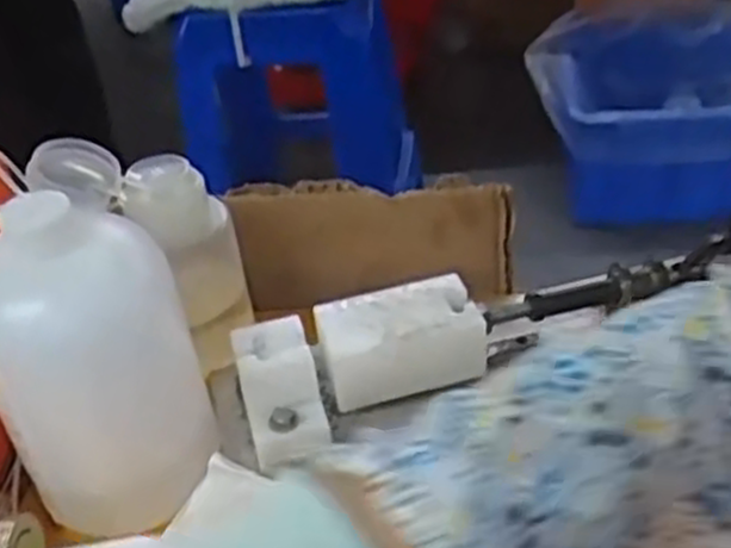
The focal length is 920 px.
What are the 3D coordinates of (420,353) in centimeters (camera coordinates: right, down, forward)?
(2.4, 3.5, 40.2)

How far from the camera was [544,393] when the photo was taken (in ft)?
0.965

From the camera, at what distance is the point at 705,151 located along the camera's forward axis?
154.6cm

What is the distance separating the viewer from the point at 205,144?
182.5 cm

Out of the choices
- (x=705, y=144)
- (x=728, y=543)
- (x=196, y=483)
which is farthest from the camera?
(x=705, y=144)

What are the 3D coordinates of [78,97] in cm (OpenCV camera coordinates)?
(-53.5, -33.0, 173.7)

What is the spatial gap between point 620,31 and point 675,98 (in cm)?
18.2

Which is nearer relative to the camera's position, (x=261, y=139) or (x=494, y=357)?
(x=494, y=357)

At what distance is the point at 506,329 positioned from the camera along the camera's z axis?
1.465 ft

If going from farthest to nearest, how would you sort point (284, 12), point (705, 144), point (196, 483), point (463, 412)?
point (705, 144) > point (284, 12) > point (196, 483) > point (463, 412)

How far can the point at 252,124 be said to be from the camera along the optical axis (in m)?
1.743

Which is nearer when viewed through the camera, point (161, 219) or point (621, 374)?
point (621, 374)

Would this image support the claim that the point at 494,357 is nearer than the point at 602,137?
Yes

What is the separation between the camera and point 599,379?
300mm

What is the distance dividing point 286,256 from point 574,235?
129.7 cm

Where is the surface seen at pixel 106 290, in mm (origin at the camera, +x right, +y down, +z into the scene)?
(-98, 6, 352)

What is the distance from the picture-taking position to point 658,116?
5.028ft

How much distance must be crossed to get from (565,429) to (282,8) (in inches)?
45.23

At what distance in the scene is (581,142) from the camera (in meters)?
1.579

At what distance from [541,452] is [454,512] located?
0.044 meters

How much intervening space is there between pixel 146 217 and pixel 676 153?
51.20 inches

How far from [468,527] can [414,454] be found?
0.088 feet

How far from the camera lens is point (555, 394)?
29.5 cm
